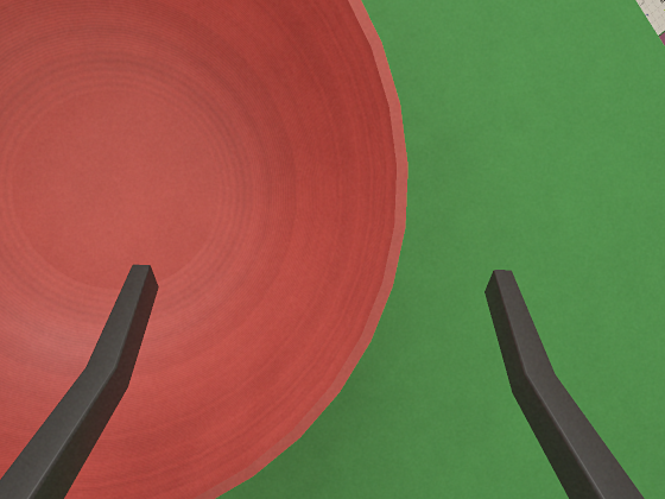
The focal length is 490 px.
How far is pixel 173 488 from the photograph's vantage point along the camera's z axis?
13.2cm

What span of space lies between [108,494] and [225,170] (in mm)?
111

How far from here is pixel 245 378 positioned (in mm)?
159

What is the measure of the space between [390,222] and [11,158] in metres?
0.14

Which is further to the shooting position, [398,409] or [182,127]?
[398,409]

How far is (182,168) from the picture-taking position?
0.593 ft

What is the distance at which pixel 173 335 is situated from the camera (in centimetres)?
17.8

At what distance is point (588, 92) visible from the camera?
205mm

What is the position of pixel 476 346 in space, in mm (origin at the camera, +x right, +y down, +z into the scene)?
(61, 41, 209)

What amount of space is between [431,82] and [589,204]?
0.282 feet

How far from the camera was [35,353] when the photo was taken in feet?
0.55

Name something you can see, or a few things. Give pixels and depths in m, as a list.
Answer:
- bowl (178,174): 0.181 m

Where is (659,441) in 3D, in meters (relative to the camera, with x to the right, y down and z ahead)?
(0.149, 0.087, 0.226)

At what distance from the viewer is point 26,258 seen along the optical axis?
6.89 inches

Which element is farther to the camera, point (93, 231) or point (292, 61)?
point (93, 231)

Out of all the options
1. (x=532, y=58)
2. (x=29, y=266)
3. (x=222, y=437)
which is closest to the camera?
(x=222, y=437)

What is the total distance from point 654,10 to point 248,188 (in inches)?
46.26

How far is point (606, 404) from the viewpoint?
0.722ft
